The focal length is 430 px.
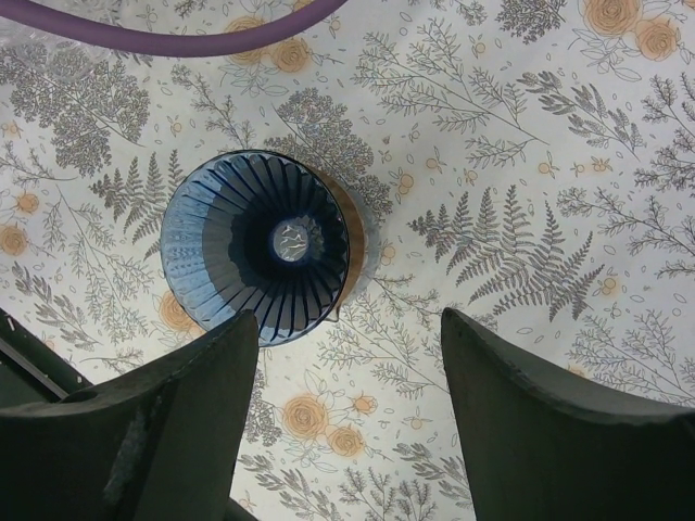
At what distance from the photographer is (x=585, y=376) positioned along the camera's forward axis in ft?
1.137

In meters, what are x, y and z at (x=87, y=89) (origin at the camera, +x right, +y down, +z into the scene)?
(-0.234, -0.155, 0.372)

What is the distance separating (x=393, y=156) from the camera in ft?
1.142

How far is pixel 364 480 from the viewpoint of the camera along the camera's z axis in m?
0.376

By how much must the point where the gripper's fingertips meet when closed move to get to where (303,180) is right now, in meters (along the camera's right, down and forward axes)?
(-0.022, -0.061, 0.060)

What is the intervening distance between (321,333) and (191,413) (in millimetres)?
281

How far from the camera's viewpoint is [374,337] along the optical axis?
36.3 cm

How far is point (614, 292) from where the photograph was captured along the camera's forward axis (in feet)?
1.110

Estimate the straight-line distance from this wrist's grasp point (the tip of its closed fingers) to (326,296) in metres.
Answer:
0.063

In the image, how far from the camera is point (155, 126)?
1.207ft

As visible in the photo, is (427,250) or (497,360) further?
(427,250)

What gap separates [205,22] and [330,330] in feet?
0.924

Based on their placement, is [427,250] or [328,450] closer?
[427,250]

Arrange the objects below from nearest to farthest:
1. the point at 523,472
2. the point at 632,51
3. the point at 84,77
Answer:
the point at 523,472 → the point at 632,51 → the point at 84,77

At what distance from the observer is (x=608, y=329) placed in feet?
1.120

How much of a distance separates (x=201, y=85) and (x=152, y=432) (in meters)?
0.354

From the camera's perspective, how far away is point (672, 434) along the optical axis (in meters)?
0.044

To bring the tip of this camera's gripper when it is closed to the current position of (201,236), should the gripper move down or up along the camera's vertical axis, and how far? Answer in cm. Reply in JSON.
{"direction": "up", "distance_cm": 3.5}

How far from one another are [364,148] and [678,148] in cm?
24.2

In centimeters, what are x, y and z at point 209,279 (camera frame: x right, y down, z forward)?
(-7.7, 0.8, 23.0)

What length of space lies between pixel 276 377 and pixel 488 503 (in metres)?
0.298

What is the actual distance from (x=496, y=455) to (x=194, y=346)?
0.248ft

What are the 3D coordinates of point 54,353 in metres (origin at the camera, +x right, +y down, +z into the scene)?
(-0.284, 0.084, 0.402)

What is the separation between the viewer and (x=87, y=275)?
0.388 metres

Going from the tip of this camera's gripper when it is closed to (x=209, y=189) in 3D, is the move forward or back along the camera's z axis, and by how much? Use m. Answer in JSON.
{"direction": "forward", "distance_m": 0.065}

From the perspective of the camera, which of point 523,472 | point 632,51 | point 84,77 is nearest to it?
point 523,472
